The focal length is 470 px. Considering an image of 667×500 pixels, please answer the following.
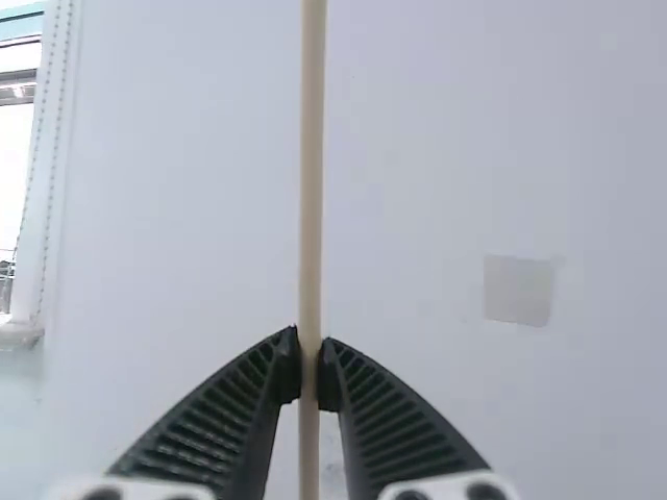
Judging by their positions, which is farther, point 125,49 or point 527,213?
point 125,49

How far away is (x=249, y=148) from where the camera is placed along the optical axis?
477 millimetres

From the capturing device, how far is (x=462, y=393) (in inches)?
16.39

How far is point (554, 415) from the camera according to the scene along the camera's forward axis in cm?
39.2

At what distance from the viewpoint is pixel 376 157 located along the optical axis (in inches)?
17.46

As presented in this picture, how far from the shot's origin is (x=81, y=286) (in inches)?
21.06

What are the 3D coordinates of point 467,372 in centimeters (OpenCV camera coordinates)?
(12.1, 11.1, 41.5)

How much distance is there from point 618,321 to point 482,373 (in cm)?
11.5

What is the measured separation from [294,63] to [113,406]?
41.5cm

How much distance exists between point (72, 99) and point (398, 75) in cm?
37.5

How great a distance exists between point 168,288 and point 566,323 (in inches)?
15.07

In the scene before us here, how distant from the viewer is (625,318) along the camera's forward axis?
1.240ft

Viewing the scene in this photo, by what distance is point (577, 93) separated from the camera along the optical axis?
39.8 centimetres

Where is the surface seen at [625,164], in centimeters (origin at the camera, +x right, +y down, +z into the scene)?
(23.9, -6.6, 38.4)

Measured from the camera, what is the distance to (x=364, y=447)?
0.286 ft

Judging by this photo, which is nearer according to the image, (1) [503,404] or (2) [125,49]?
(1) [503,404]

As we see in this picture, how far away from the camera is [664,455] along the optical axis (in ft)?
1.193

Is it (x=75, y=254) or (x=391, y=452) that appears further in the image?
(x=75, y=254)

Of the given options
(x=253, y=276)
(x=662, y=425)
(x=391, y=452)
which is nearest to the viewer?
(x=391, y=452)

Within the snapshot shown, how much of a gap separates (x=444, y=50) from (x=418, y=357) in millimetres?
282

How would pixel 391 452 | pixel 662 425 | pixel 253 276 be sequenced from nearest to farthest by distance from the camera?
pixel 391 452
pixel 662 425
pixel 253 276

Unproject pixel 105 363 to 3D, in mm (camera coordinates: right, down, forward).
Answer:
(-247, 130, 526)

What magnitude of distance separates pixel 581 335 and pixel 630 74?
0.217 meters
